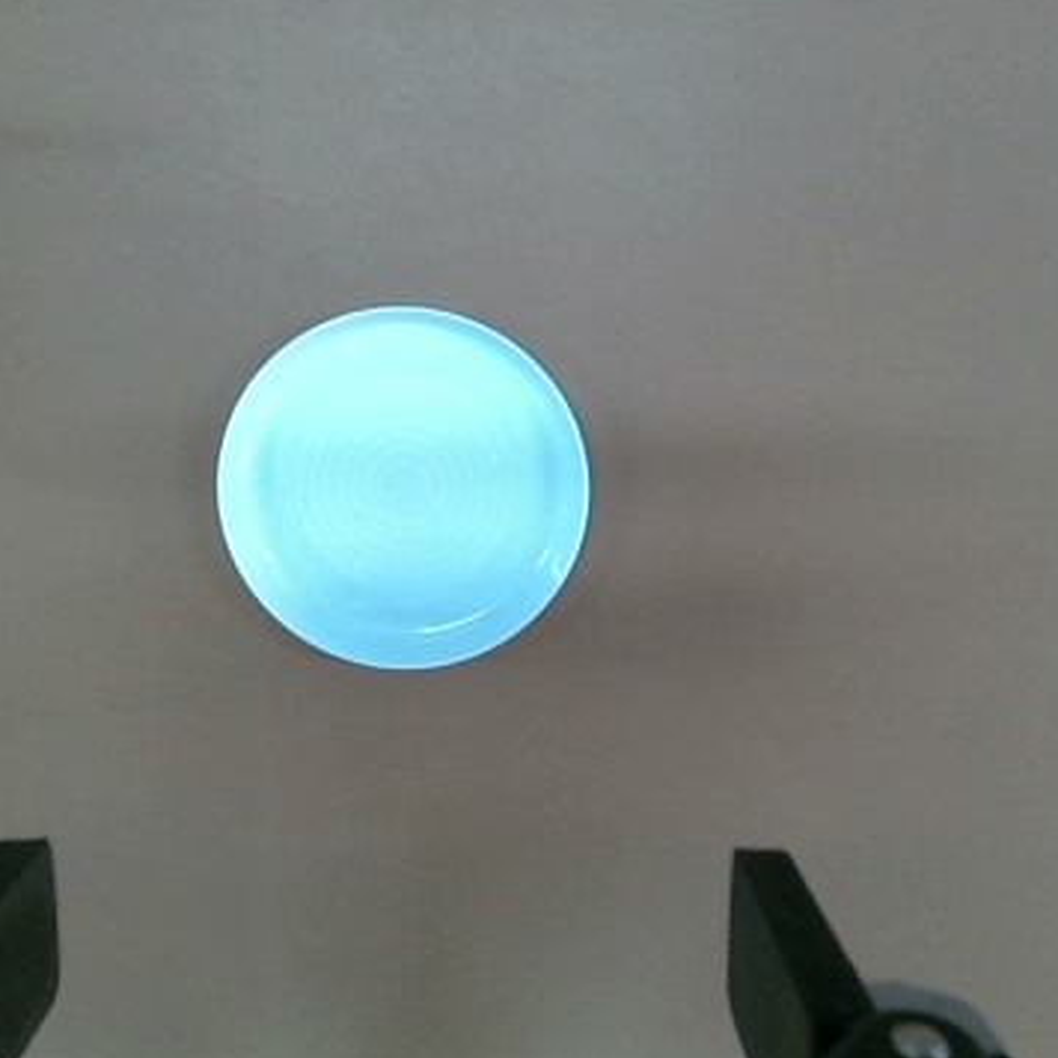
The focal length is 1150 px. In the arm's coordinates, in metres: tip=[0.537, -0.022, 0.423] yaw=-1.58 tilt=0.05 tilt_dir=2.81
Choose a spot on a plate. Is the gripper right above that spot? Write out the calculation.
Plate: pixel (402, 476)
Where the gripper would land: (464, 436)
Offset right in the picture ≈ -0.032 m
Offset up in the picture ≈ -0.020 m
Picture right, in the arm's axes = (cos(yaw), sin(yaw)) = (cos(-1.58), sin(-1.58)) = (-0.009, -1.000)
Picture up, in the arm's axes = (-sin(yaw), cos(yaw)) = (1.000, -0.009)
Move = offset right × picture right + offset up × picture up = -0.032 × (-0.009, -1.000) + (-0.020) × (1.000, -0.009) = (-0.020, 0.032) m
Target = tip + move = (0.537, -0.022) + (-0.020, 0.032) = (0.517, 0.010) m
Distance to move = √((-0.020)² + 0.032²) = 0.038 m
Lined up (within 0.02 m)? 0.038 ≥ 0.02, so no
